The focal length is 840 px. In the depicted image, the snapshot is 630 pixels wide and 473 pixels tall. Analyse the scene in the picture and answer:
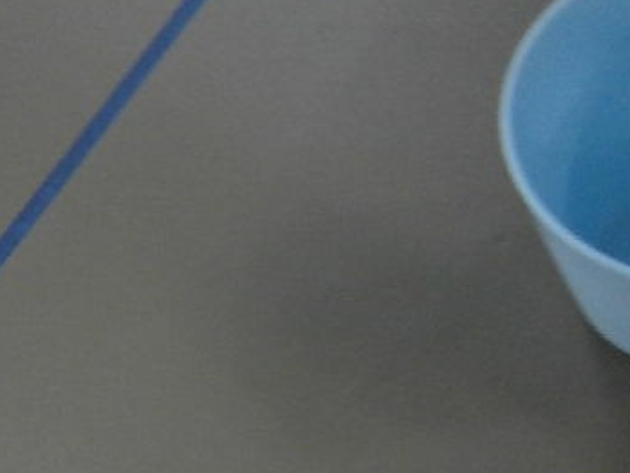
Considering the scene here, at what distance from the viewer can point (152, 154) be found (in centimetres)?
31.3

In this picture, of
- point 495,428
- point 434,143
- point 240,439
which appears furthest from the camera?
point 434,143

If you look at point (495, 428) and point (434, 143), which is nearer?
point (495, 428)

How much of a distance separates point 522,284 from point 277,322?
0.076 m

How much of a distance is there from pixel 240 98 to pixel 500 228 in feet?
0.357

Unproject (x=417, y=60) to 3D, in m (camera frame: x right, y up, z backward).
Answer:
(0.034, 0.059, -0.294)

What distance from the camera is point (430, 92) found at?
11.29 inches

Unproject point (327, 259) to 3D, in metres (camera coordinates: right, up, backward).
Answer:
(0.004, -0.007, -0.273)

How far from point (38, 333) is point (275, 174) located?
0.102 metres

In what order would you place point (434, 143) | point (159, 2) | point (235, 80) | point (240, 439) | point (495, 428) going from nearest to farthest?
point (495, 428) → point (240, 439) → point (434, 143) → point (235, 80) → point (159, 2)

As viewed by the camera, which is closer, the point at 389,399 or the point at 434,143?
the point at 389,399

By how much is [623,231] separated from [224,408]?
0.129 meters

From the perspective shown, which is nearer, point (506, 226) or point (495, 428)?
point (495, 428)

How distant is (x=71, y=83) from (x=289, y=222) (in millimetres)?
122

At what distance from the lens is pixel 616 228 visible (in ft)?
0.805

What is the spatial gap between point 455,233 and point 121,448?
12.7 cm

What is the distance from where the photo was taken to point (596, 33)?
199mm

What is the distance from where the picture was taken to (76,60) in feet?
1.133

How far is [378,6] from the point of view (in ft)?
1.013

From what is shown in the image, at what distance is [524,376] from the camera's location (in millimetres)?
239

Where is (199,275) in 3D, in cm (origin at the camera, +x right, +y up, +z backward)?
(-3.9, -1.3, -28.5)

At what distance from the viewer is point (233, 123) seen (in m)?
0.307

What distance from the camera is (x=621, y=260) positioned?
24.2cm
